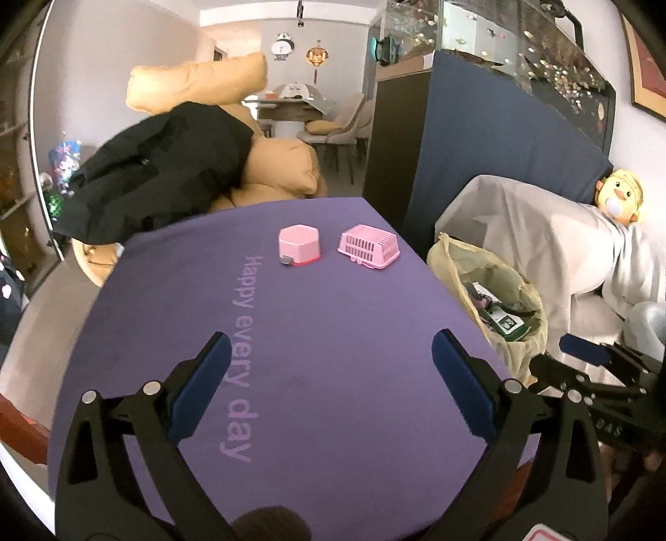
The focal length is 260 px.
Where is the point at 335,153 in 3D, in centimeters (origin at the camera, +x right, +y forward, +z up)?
(5.6, 260.3, 122.2)

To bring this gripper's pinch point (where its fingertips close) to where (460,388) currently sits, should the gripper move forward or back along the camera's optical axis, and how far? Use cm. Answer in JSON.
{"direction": "back", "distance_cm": 5.8}

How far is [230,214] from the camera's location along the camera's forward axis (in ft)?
1.619

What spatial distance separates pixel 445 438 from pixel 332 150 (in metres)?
2.873

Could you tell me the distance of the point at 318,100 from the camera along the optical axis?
2148mm

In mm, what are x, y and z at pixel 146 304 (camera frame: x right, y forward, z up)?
(-253, 283, -54)

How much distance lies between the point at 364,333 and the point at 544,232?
1.237ft

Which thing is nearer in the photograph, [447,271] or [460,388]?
[460,388]

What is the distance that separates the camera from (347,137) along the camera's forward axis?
2.054 meters

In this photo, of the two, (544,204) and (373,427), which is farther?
(544,204)

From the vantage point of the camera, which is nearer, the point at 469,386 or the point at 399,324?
the point at 469,386

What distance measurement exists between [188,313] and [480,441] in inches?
13.74

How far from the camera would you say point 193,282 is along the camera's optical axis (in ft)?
1.071

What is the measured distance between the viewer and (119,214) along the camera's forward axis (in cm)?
39.0

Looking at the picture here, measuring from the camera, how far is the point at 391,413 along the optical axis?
0.194 m

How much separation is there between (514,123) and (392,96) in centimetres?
36.6

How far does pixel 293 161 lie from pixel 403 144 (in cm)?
29.0

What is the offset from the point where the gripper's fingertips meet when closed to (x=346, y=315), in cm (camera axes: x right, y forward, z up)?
(1.8, 16.1, -2.3)

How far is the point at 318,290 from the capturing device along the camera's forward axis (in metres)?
0.325

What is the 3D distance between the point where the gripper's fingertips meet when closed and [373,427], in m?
0.121

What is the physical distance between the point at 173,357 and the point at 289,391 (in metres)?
0.133

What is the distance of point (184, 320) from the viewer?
269 mm

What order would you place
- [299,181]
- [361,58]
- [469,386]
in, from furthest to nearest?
[361,58] → [299,181] → [469,386]

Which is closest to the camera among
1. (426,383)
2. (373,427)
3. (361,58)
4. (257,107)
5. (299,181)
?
(373,427)

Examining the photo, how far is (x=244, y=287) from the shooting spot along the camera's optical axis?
12.80 inches

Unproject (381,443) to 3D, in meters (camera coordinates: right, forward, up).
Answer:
(0.042, 0.171, -0.147)

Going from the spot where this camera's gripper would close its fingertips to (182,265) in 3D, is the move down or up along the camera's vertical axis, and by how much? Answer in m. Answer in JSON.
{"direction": "up", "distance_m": 0.035}
